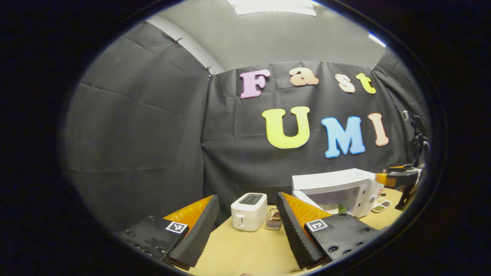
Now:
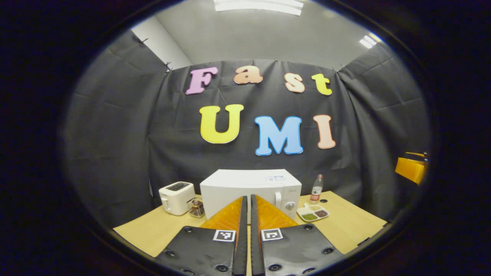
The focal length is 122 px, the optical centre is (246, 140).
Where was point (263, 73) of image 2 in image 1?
[316, 74]
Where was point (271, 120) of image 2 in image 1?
[336, 121]
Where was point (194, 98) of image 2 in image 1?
[251, 102]
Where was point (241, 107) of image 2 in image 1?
[307, 109]
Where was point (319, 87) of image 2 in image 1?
[365, 86]
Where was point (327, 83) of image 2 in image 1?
[369, 82]
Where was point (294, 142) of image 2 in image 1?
[358, 141]
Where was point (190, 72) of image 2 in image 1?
[239, 75]
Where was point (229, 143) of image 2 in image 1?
[300, 148]
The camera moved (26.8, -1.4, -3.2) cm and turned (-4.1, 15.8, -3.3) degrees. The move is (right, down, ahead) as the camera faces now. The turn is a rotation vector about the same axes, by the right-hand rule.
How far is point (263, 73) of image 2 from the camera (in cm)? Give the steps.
In image 1: (316, 74)
Lens distortion: too large to triangulate
Depth ≈ 96.1 cm
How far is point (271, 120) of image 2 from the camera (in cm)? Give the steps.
In image 1: (336, 121)
Lens distortion: too large to triangulate
Depth ≈ 89.9 cm
